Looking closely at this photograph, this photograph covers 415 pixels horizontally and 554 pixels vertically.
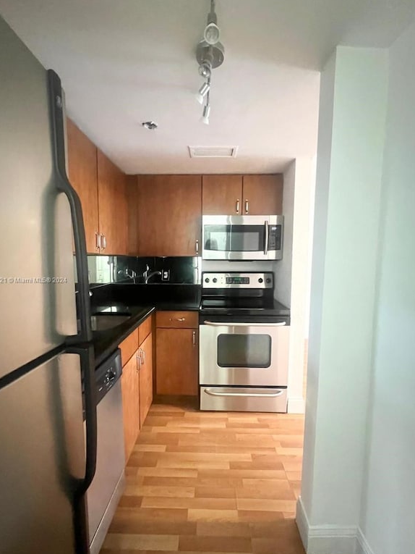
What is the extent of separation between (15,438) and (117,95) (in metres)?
1.49

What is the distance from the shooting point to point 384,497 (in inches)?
42.2

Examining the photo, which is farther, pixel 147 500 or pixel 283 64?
pixel 147 500

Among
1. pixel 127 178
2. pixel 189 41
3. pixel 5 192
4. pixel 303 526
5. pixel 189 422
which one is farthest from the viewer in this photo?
pixel 127 178

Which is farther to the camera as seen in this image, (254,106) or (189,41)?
(254,106)

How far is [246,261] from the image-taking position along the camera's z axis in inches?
113

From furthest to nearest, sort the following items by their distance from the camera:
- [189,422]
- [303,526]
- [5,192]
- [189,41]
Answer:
1. [189,422]
2. [303,526]
3. [189,41]
4. [5,192]

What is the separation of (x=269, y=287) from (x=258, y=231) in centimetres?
67

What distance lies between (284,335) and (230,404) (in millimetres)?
772

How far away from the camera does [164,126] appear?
67.2 inches

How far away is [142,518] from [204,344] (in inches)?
47.6

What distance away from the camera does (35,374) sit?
24.5 inches

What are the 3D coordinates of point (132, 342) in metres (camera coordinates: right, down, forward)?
(-0.51, 0.45, 1.81)

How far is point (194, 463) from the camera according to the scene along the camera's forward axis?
1.80m

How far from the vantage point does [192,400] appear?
2609 millimetres

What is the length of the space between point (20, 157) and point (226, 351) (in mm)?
2085

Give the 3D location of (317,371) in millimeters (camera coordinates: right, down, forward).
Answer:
(493, 423, 1217)

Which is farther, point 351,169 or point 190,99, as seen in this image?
point 190,99

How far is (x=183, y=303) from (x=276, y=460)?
1.44 m

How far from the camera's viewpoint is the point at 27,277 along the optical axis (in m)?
0.60

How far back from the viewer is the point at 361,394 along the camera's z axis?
3.94ft

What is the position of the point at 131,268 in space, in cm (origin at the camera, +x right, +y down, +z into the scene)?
(-81, -9, 289)

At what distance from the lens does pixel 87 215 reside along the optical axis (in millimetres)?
1779
